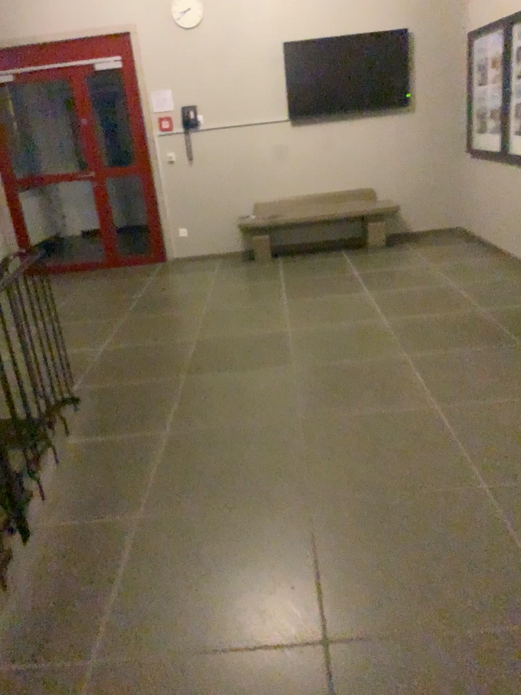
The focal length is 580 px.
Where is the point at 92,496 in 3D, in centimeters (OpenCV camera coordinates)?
(-71, 67, 249)

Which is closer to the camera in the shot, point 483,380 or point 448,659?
point 448,659

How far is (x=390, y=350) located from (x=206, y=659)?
7.74ft

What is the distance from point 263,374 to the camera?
11.5 ft

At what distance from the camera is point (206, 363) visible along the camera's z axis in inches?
148

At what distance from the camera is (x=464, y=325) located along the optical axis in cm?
389

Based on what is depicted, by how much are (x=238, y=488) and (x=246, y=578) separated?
521 millimetres

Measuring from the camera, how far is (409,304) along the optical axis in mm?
4430

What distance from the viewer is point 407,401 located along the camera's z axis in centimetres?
300

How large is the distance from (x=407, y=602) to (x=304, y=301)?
318cm

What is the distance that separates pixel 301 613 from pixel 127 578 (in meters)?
0.62

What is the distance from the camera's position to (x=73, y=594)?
6.46ft

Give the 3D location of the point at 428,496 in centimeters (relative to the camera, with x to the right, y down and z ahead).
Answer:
(65, 61, 225)

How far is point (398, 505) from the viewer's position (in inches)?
87.6

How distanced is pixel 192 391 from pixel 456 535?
5.82 ft

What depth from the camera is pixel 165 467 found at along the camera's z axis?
2.66 meters

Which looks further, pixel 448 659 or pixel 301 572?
pixel 301 572

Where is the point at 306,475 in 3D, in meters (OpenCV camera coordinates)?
(0.20, 0.58, 2.49)

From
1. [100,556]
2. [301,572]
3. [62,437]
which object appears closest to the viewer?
[301,572]

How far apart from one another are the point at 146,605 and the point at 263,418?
1267mm

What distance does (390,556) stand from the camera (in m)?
1.98

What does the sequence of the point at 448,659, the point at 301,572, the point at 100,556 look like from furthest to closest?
the point at 100,556 → the point at 301,572 → the point at 448,659

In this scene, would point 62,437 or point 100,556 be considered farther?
point 62,437
